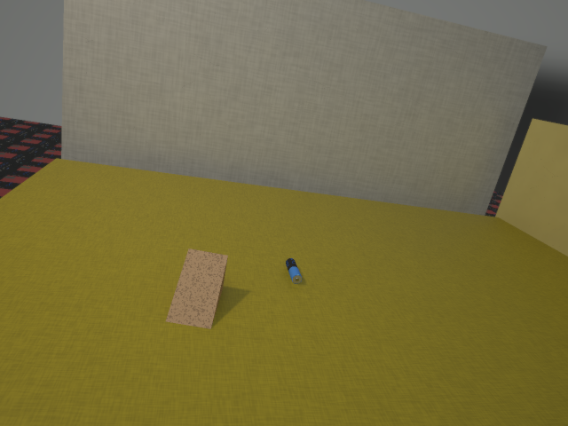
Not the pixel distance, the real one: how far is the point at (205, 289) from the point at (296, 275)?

approximately 14.1 cm

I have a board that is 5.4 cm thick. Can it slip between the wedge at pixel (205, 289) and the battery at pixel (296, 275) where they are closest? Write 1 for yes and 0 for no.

1

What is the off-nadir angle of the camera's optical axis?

approximately 71 deg

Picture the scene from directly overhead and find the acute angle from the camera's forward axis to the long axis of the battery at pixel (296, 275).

approximately 14 deg

